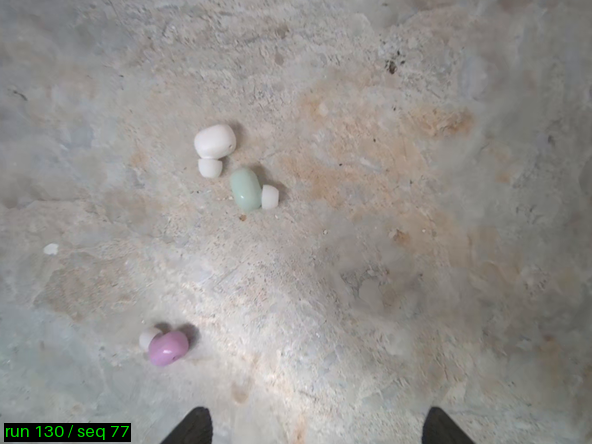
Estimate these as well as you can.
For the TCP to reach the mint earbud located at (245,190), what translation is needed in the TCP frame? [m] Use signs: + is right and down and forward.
-0.036, -0.046, 0.086
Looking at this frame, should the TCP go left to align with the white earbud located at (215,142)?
yes
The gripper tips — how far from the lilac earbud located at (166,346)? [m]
0.103
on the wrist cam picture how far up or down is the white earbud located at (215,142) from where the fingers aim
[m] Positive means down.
-0.067
